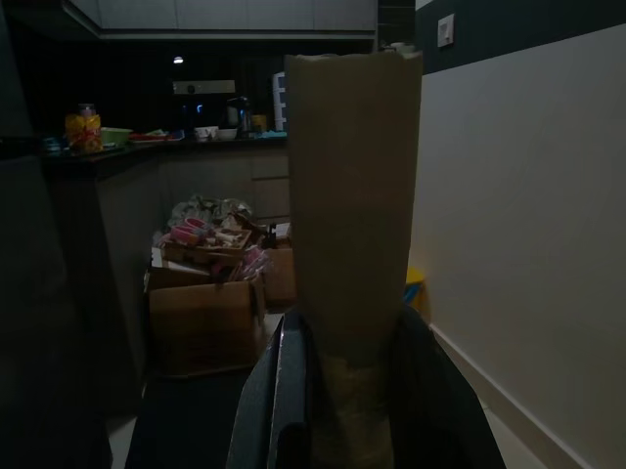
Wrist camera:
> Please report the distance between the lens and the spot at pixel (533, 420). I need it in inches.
33.7 inches, roughly.
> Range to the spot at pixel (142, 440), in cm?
94.6 centimetres or so.
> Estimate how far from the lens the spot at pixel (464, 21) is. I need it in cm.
Its depth is about 102.0 centimetres.
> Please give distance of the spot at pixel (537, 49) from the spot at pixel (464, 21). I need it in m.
0.299 metres
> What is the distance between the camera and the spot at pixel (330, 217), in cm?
Maybe 7.5 centimetres.
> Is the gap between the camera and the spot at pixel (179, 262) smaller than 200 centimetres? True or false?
true
